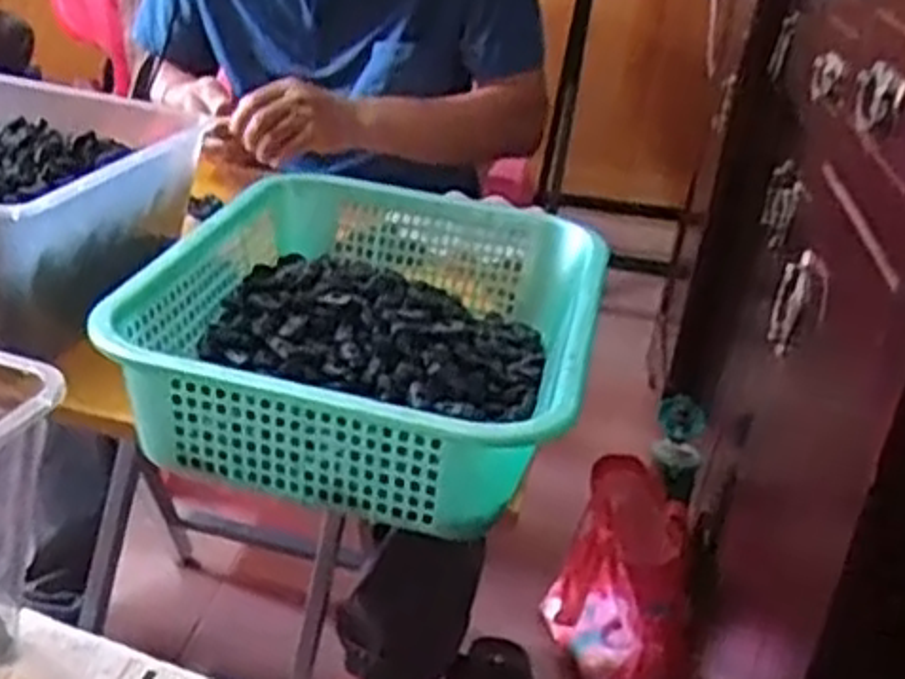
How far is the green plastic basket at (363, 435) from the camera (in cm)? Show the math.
Opposite edges: (89, 314), (581, 411)
Real size ~ 36.6 cm
Size in the image = sqrt((581 - 89)**2 + (411 - 314)**2) = 501 px
Focal length ~ 1080 px
Distance = focal length * real size / size in the image = 1080 * 36.6 / 501 = 78.9 cm
